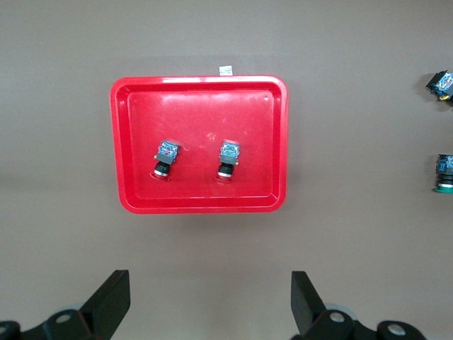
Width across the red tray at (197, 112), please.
32.9 cm

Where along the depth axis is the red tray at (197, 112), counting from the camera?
53.8 cm

